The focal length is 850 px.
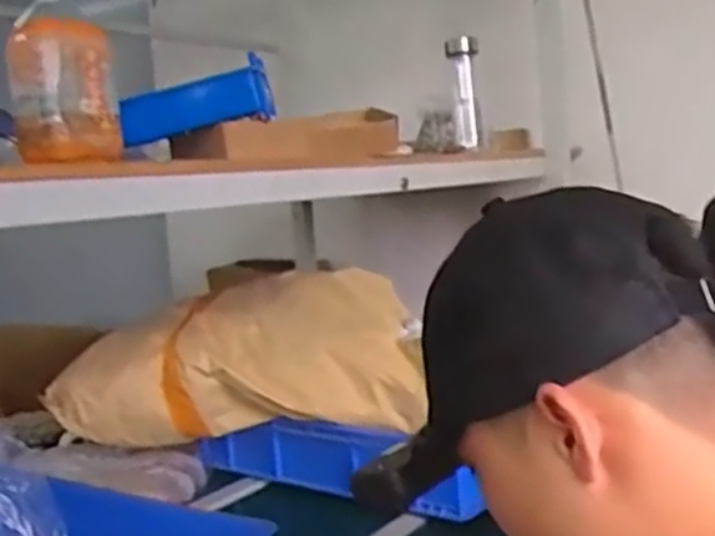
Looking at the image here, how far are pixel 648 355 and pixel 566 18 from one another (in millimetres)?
1374

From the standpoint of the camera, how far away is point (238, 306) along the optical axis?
141.1cm

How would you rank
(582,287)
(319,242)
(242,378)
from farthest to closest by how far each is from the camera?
(319,242) → (242,378) → (582,287)

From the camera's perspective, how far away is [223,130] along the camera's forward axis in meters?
1.052

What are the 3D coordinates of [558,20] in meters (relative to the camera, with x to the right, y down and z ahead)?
(0.398, -0.489, 1.688)

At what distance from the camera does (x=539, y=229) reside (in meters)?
0.482

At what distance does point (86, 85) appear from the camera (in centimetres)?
86.4

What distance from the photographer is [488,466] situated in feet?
1.660

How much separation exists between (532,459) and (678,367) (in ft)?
0.307

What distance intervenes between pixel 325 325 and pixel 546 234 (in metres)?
1.015

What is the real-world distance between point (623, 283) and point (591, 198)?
0.051 meters

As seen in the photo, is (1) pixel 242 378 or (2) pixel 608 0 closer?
(2) pixel 608 0

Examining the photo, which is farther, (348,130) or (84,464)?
(84,464)

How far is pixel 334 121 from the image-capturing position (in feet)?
3.768

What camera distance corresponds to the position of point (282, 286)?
1.440 m

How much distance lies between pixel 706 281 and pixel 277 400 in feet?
3.391

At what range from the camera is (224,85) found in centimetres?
110.8

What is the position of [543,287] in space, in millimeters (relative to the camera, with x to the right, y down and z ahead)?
(102, 11, 471)

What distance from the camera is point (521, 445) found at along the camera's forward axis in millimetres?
479

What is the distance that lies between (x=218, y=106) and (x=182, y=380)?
0.470m

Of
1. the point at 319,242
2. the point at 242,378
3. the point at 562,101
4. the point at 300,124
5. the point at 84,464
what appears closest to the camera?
the point at 300,124

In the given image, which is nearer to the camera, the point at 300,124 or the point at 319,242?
the point at 300,124

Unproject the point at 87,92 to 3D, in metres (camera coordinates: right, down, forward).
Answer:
(-0.274, -0.178, 0.866)
